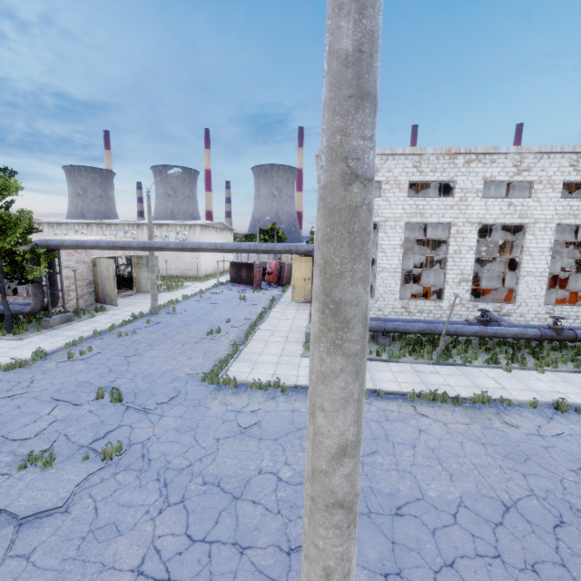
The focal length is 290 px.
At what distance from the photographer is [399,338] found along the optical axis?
1582 cm

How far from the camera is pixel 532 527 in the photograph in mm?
5648

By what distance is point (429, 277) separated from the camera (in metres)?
34.1

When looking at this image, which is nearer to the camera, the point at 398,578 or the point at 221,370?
the point at 398,578

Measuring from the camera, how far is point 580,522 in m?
5.78

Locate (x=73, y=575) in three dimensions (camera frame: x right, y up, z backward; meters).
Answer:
(-3.51, -4.61, -4.70)

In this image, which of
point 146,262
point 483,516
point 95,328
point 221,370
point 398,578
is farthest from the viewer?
point 146,262

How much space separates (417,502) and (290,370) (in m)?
6.93

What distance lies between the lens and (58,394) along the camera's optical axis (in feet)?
33.4

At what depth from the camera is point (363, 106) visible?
1.59 metres

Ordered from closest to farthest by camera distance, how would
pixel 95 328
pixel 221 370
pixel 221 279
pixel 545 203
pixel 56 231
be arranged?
pixel 221 370 → pixel 95 328 → pixel 545 203 → pixel 221 279 → pixel 56 231

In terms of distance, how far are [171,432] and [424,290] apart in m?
21.5

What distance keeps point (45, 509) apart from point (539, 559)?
9.19 m

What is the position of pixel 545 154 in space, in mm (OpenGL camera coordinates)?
(15230, 8117, -17375)

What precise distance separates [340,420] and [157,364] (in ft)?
42.2

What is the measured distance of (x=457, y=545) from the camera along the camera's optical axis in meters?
5.29

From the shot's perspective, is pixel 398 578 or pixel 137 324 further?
pixel 137 324

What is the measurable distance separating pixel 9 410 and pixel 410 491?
11856 millimetres

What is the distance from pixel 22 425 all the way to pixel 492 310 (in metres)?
23.7

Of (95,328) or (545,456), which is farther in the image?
(95,328)

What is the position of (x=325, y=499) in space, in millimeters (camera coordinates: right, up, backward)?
(232, -1391, -1931)

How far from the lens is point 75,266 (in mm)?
22438

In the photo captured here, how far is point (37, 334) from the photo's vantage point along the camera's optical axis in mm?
16453
